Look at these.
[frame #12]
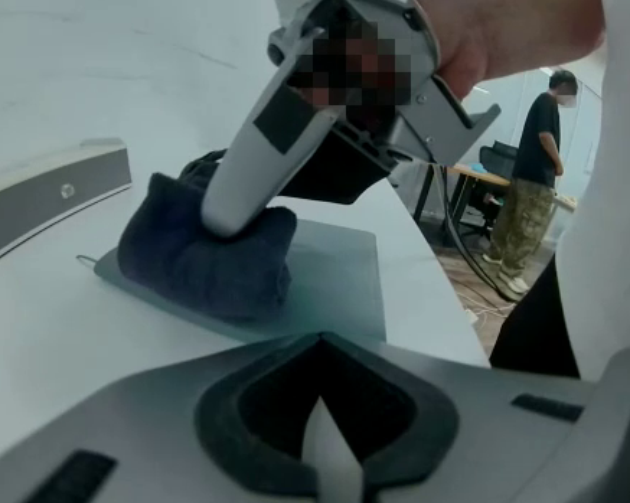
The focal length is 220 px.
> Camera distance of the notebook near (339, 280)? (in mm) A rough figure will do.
about 170 mm
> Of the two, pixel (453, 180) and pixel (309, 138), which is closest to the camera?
pixel (309, 138)
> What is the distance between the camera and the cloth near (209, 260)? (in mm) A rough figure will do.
about 109 mm
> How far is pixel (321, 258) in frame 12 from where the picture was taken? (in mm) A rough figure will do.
about 189 mm
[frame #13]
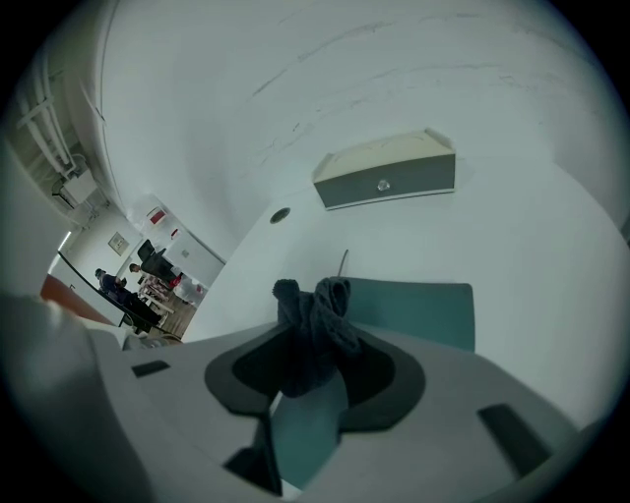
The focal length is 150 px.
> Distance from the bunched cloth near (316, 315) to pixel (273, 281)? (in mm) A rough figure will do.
about 156 mm
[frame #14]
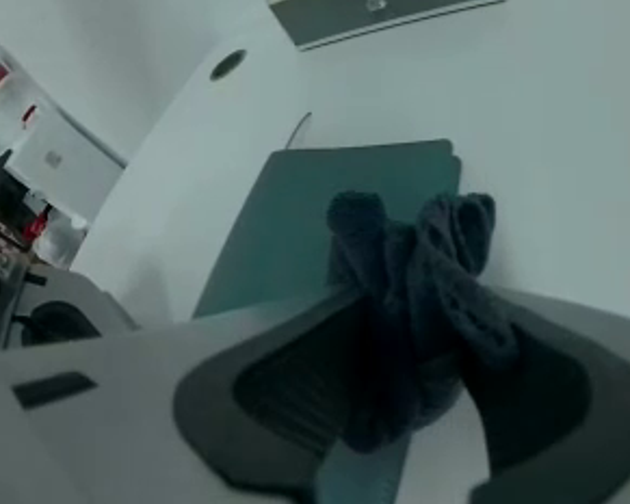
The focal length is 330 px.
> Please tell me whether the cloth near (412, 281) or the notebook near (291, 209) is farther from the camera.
the notebook
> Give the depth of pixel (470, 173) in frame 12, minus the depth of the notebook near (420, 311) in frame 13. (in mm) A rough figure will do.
1505 mm
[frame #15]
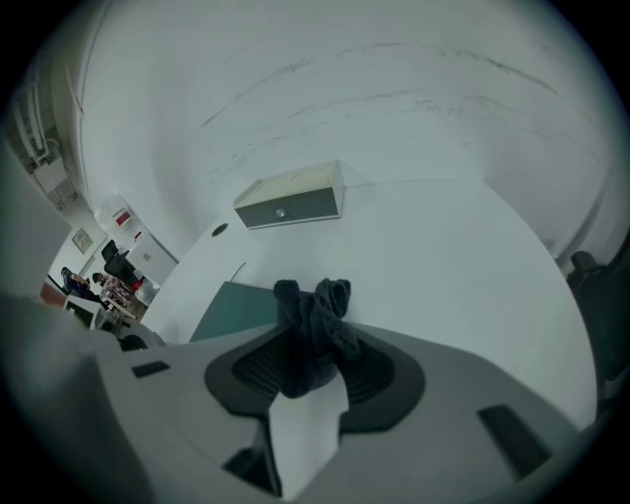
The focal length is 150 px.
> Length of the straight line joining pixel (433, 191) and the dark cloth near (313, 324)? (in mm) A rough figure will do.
about 335 mm
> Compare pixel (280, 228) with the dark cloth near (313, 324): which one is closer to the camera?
the dark cloth near (313, 324)
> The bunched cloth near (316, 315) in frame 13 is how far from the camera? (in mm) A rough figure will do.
about 90 mm
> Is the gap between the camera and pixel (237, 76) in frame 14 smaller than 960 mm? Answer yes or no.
yes
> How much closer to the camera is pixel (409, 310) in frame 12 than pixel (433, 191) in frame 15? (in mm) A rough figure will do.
92 mm
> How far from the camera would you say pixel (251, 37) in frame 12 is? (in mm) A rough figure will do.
about 545 mm
